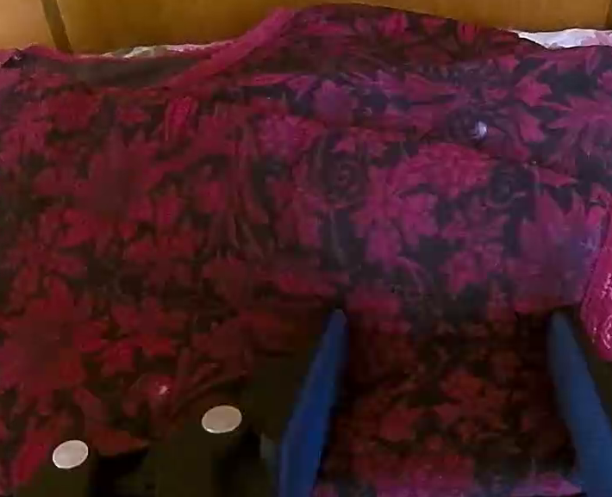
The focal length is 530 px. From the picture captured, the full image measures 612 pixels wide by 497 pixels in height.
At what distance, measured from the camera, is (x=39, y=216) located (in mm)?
141

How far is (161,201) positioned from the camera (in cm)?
13.5

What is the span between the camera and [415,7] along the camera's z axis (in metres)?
0.294

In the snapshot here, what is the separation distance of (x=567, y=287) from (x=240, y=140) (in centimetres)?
8.7

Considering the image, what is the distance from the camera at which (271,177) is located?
0.421 feet

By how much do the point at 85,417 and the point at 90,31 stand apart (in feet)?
1.023

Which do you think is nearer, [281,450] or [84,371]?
[281,450]

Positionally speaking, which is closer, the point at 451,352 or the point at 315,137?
the point at 451,352

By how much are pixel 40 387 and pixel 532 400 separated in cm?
11.4

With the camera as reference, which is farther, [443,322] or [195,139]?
[195,139]

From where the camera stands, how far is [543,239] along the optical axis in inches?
4.18

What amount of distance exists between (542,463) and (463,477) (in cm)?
1.5

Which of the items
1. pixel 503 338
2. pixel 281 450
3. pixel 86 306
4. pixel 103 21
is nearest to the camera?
pixel 281 450

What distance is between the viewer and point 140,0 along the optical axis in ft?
1.039

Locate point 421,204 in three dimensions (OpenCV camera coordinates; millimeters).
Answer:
(25, -10, 115)

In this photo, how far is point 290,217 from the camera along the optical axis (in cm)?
12.4

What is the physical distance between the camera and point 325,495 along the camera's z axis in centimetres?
9.6

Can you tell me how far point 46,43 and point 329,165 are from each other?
33.4 cm

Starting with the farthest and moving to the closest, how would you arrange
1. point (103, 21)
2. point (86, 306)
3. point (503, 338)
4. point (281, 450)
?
1. point (103, 21)
2. point (86, 306)
3. point (503, 338)
4. point (281, 450)

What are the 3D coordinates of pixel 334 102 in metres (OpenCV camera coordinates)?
(0.007, -0.038, 0.135)

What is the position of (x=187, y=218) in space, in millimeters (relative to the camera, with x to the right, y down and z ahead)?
(-30, -7, 132)

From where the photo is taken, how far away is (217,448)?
0.247 feet

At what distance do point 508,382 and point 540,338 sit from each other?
12 millimetres
